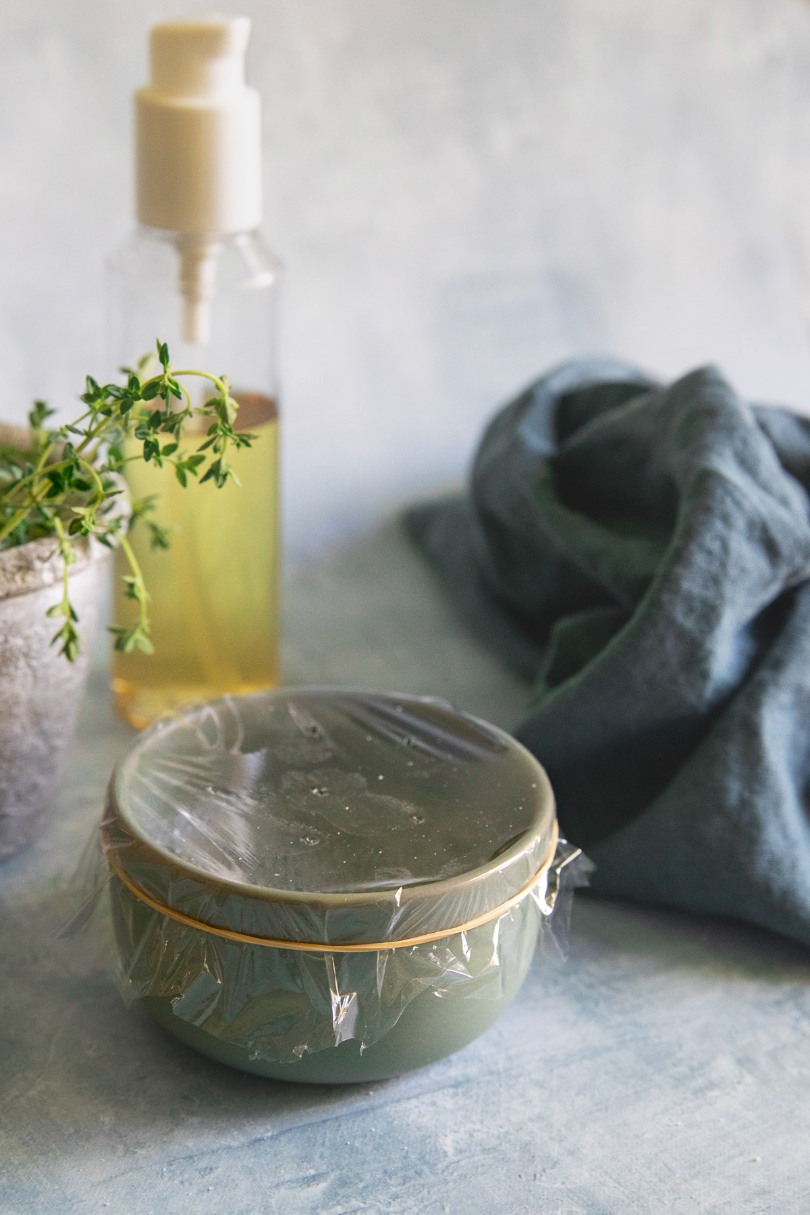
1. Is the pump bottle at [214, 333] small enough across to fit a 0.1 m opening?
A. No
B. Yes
B
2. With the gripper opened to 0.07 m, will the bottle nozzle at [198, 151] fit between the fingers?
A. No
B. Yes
B
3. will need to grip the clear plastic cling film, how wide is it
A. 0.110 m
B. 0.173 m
A
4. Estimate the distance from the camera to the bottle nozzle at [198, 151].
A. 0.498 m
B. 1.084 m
A
